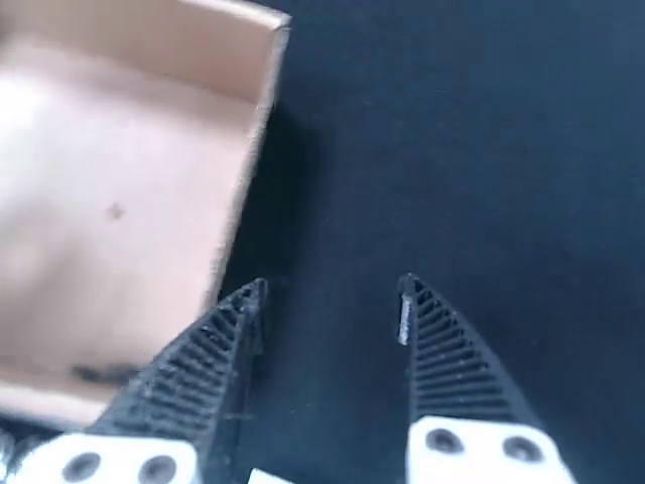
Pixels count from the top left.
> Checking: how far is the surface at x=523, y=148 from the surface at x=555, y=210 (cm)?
3.5 cm
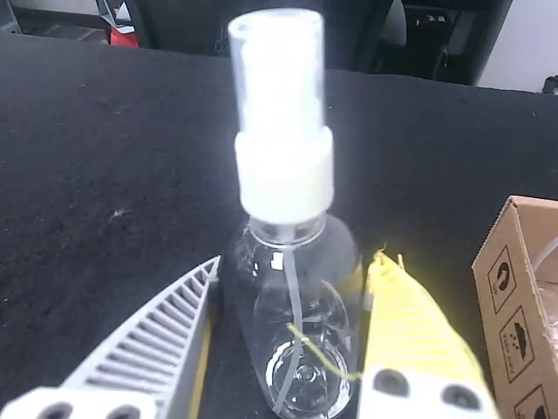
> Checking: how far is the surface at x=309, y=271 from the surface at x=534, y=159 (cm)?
29.6 cm
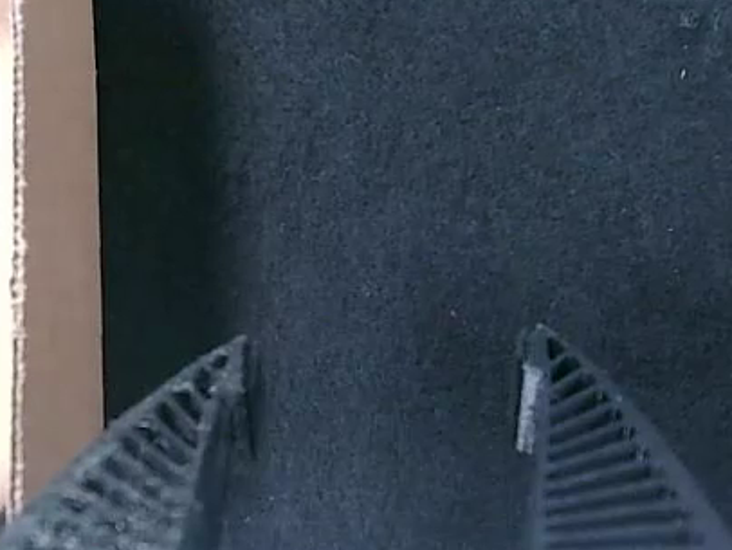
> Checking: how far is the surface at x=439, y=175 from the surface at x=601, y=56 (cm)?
4.7 cm
